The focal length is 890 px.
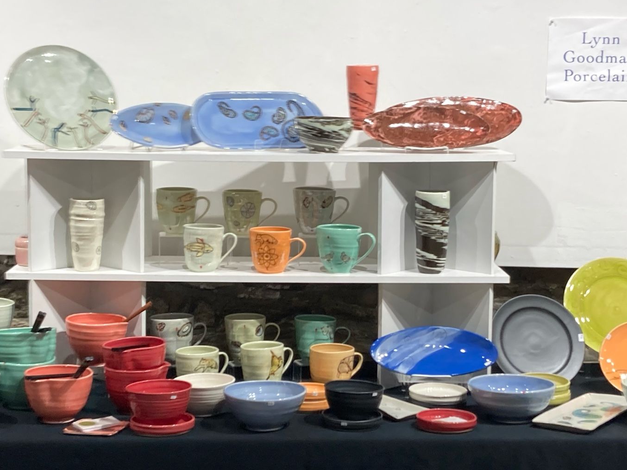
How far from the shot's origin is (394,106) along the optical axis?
2.17 meters

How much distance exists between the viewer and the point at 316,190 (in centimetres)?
226

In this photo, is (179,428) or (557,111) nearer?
(179,428)

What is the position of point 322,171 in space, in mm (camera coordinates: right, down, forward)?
(25, -176, 2467)

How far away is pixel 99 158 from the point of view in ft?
6.74

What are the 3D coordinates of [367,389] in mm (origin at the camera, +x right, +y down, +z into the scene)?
(117, 332, 1891)

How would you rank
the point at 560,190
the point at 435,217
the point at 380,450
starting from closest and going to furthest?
the point at 380,450 → the point at 435,217 → the point at 560,190

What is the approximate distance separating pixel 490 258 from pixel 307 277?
0.44m

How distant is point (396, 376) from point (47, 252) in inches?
35.5

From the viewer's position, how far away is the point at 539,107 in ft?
8.05

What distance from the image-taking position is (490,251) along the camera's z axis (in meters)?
2.13

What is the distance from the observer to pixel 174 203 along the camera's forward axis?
2.25 meters

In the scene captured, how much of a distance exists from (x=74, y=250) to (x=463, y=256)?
0.95 meters

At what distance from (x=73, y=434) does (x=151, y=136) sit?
0.80m

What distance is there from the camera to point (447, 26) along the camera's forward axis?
2.42m

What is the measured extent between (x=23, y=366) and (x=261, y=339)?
0.59m

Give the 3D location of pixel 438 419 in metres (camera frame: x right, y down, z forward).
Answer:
(0.26, 0.38, 1.80)

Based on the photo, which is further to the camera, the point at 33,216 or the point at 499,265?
the point at 499,265

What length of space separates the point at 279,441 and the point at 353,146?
0.90 metres

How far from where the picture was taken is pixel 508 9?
7.95 feet

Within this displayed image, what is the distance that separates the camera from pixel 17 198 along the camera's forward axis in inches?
95.1

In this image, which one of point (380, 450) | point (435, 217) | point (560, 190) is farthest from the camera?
point (560, 190)

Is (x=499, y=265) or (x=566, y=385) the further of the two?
(x=499, y=265)
